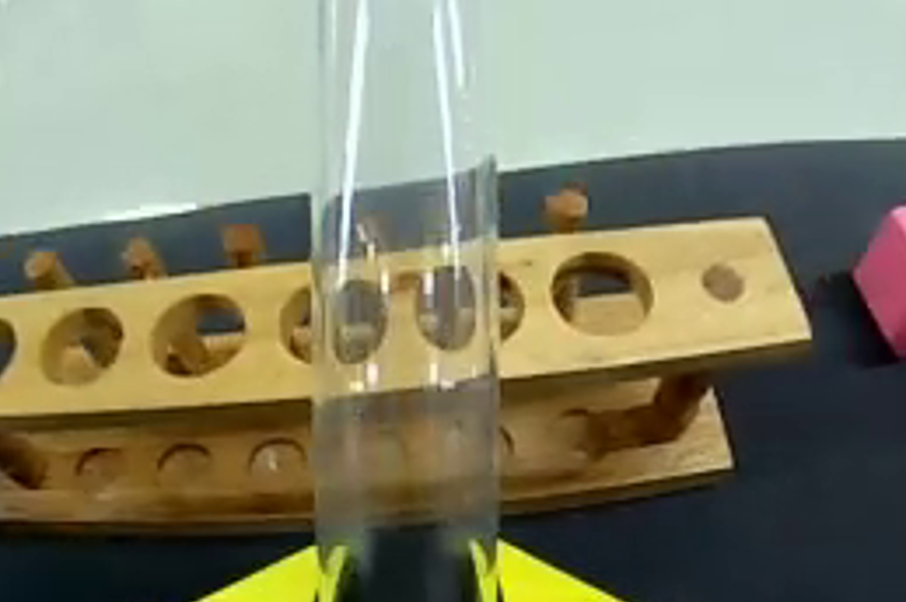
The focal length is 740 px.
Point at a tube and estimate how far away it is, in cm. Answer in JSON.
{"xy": [411, 176], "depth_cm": 9.5}
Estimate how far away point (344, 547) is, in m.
0.092
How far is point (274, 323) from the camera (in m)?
0.156
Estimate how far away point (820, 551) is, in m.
0.196
